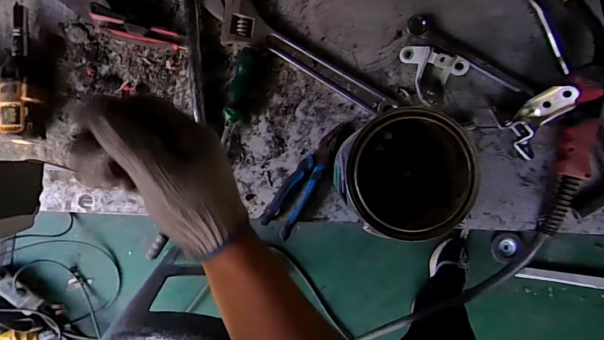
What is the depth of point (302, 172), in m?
0.553
